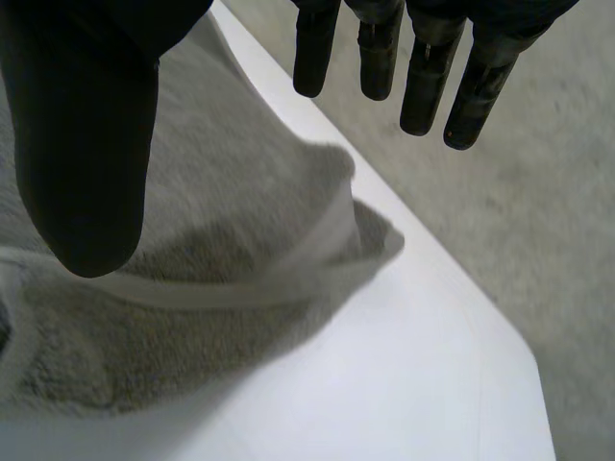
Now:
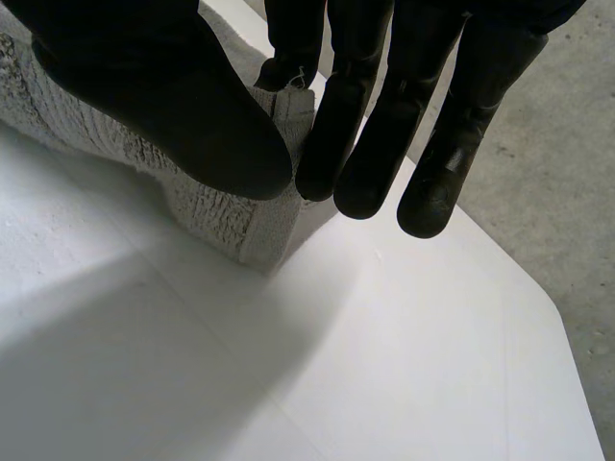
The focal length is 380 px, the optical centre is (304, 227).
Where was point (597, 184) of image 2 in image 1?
[577, 243]
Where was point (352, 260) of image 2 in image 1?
[345, 321]
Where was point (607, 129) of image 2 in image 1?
[588, 193]
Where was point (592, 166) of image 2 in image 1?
[573, 226]
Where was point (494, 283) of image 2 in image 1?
[476, 335]
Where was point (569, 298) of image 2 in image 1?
[546, 347]
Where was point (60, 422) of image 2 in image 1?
out of view
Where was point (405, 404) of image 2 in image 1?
out of view
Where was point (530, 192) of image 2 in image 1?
[515, 245]
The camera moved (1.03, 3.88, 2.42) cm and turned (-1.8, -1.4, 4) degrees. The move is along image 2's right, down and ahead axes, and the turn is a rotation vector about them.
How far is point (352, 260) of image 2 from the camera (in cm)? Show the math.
Match in image 1: (345, 321)
Lens distortion: small
Corrected for the turn = (345, 321) rotated by (1.8, 1.4, -4) degrees = (360, 305)
Parallax in y = 305 − 260 = 45 px
Pixels from centre = 305 − 227 = 78 px
Depth = (focal length × move down − pixels from centre × move ahead) ÷ parallax = (380 × 3.88 − 78 × 2.42) ÷ 45 = (1474.4 − 188.76) ÷ 45 = 1285.64 ÷ 45 = 28.6 cm
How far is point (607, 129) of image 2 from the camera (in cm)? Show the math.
Match in image 1: (588, 193)
Lens distortion: small
Corrected for the turn = (588, 193) rotated by (1.8, 1.4, -4) degrees = (600, 160)
Parallax in y = 160 − 129 = 31 px
Pixels from centre = 160 − 227 = -67 px
Depth = (focal length × move down − pixels from centre × move ahead) ÷ parallax = (380 × 3.88 − (-67) × 2.42) ÷ 31 = (1474.4 − (-162.14)) ÷ 31 = 1636.54 ÷ 31 = 52.8 cm
